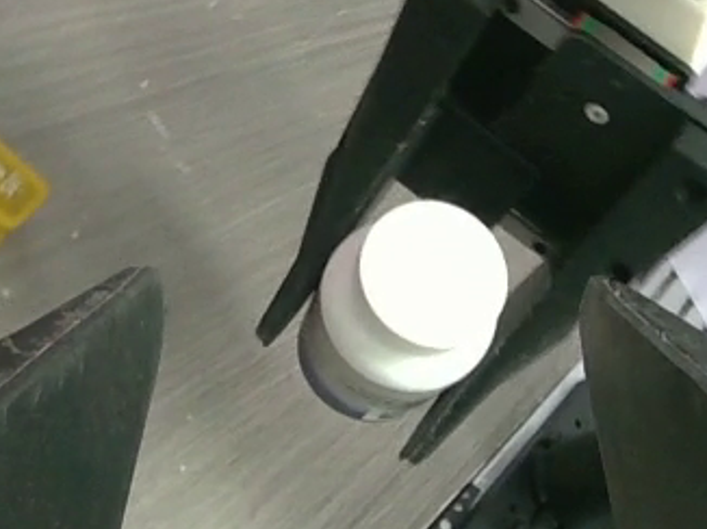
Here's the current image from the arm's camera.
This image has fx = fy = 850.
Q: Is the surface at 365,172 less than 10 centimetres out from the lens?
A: No.
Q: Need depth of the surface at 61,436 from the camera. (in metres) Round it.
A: 0.11 metres.
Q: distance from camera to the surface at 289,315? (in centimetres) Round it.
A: 26 centimetres.
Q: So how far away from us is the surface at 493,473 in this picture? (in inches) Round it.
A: 21 inches.
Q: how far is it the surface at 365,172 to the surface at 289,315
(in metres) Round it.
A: 0.05 metres.
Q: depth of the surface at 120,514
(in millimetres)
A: 131 millimetres.
